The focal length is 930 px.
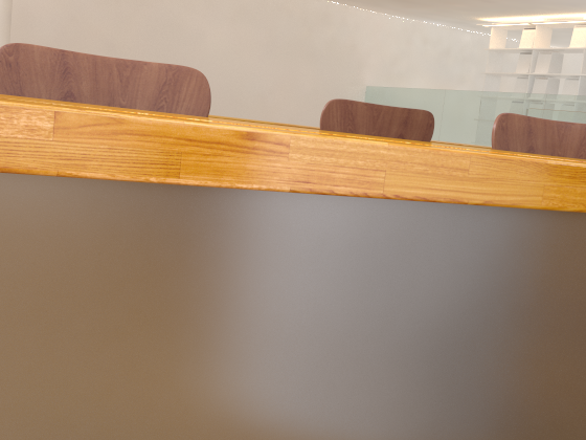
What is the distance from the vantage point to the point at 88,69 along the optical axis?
1.61 meters

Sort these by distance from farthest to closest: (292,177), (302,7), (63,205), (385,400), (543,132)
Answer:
(302,7), (543,132), (385,400), (292,177), (63,205)

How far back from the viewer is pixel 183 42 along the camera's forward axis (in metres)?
12.3

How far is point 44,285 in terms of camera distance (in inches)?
27.0

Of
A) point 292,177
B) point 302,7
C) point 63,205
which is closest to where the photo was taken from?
point 63,205

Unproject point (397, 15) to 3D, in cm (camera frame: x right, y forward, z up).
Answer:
(154, 1383, 301)

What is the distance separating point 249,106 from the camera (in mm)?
12947

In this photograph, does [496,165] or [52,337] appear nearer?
[52,337]

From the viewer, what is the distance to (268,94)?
42.9ft

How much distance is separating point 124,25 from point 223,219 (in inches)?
456

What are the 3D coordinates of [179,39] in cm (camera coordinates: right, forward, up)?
(-148, 1229, 236)

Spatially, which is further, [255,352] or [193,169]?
[255,352]

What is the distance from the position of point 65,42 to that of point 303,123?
3.58 meters

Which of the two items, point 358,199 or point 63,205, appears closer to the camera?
point 63,205

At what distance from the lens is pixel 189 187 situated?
0.73 meters

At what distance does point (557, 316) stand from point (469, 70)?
14279 millimetres

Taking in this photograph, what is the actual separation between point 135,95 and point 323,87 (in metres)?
12.0

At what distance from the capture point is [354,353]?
2.76 ft

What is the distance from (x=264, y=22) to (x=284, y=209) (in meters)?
12.4

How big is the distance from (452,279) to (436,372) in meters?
0.09

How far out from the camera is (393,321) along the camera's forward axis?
2.81 ft

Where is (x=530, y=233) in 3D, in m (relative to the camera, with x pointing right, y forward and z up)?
(0.24, 0.93, -0.01)

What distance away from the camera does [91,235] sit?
70 centimetres
